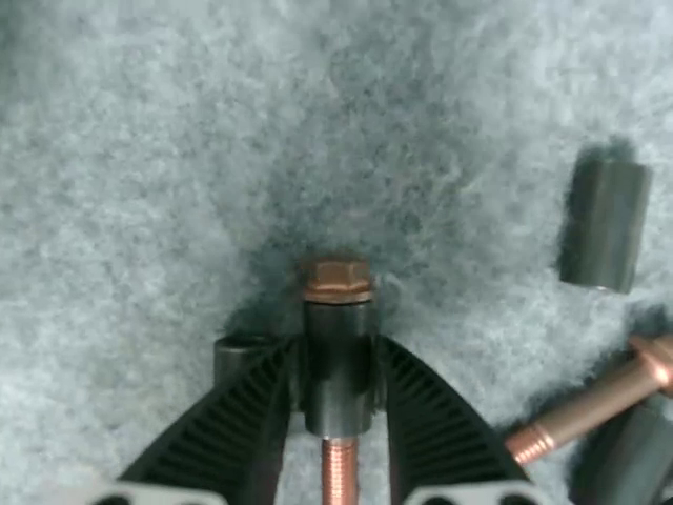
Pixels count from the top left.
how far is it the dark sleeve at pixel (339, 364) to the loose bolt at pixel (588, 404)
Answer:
roughly 0.070 meters
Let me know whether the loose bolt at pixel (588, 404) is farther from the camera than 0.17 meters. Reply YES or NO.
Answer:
NO
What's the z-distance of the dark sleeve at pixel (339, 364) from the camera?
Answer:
I'd say 0.109 meters.
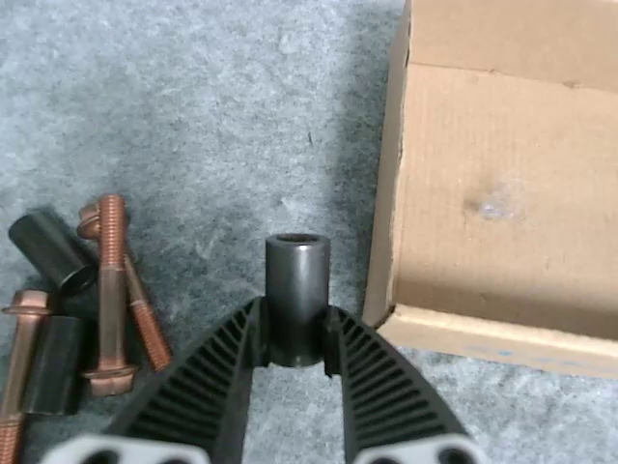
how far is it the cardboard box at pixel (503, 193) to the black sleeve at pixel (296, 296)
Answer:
roughly 0.125 meters
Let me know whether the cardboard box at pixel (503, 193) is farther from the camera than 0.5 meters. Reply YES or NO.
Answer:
NO
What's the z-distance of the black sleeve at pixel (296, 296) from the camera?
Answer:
I'd say 0.122 meters.
